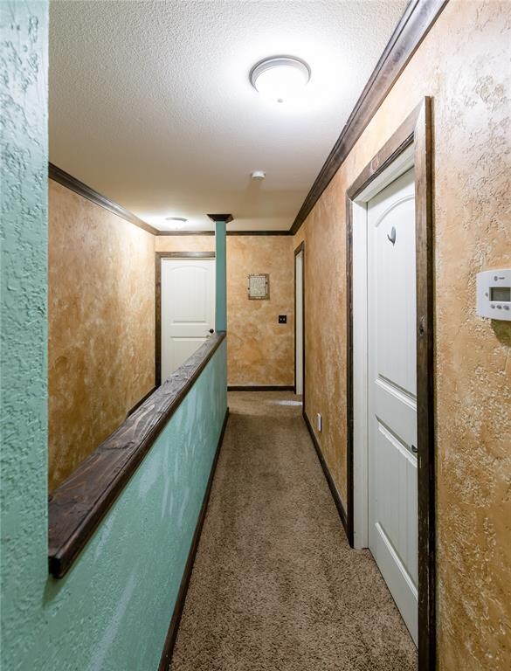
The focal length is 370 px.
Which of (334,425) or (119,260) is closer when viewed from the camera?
(334,425)

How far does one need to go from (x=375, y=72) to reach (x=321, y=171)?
120 centimetres

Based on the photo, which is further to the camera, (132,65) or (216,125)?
(216,125)

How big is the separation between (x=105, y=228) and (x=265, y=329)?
254 centimetres

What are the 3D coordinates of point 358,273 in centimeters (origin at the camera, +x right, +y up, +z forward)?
(55, 33, 199)

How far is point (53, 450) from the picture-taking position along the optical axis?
273 cm

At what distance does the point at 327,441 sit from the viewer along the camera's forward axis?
281cm

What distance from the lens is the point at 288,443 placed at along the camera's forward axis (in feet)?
11.5

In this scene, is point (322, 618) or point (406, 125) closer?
point (406, 125)

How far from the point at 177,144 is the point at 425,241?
179 centimetres

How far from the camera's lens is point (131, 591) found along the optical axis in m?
0.95

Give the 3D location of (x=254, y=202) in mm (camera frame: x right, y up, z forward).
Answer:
(-9, 1324, 3725)

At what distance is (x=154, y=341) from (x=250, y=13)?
14.7ft

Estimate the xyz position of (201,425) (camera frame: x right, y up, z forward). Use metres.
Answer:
(-0.33, -0.55, 2.28)

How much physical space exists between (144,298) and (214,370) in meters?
2.25

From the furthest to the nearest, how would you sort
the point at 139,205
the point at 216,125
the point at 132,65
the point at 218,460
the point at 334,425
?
the point at 139,205, the point at 218,460, the point at 334,425, the point at 216,125, the point at 132,65

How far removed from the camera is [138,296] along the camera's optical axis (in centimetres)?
475

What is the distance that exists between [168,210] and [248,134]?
6.90ft

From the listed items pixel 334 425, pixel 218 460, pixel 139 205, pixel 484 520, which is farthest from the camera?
pixel 139 205

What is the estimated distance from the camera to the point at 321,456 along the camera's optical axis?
3.00 meters

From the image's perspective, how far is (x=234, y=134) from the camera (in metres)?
2.18

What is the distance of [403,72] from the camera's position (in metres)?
1.35

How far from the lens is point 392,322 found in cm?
168
